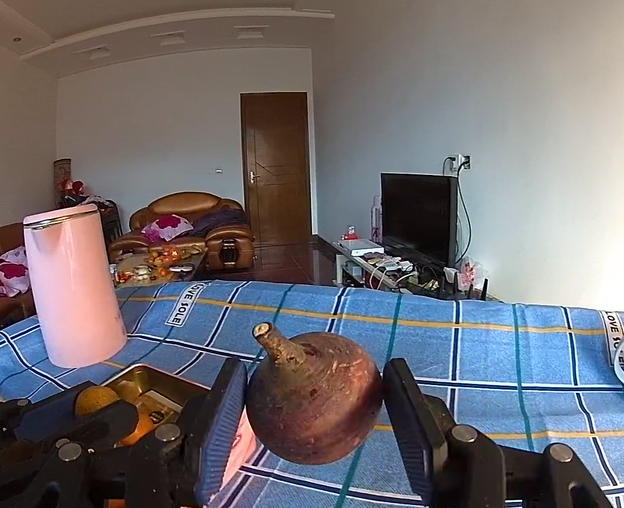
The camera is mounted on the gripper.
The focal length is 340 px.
**How far does the stem at (283, 349) sit from the spot at pixel (459, 64) (centimetres)? Just the number.**
187.8

**How far does the tin at (140, 378) sit from the spot at pixel (127, 157) (centimetres)? Just the number.**
436.3

**How far does the spot at pixel (264, 301) sit from the spot at pixel (422, 307) (centimetres)? Just the number.**
21.4

**How far does the spot at pixel (536, 502) sit from the spot at pixel (233, 345) (centimetres)? Just the number.**
41.2

**depth from camera for the tin at (140, 378)
[centimetres] Just the number.**
31.6

**Say the depth of the stem at (283, 349). [centimetres] Just the number.**
10.3

**How much farther off is the spot at pixel (277, 165) than the spot at pixel (459, 64) (centimetres)? Just the number.**
295.7

**Could you estimate how far the spot at pixel (422, 307) is from the camera (centimetres)? Just the number.**
41.2

